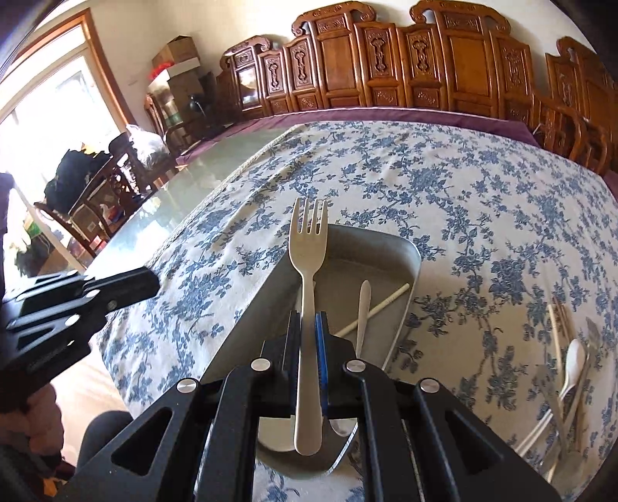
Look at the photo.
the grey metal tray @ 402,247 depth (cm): 20.4
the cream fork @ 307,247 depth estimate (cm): 15.5
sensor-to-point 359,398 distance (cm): 7.0
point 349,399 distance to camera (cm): 6.8
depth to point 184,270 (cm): 34.5
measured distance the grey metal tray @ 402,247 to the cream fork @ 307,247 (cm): 9.8
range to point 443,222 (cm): 26.7
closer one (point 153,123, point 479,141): point 479,141
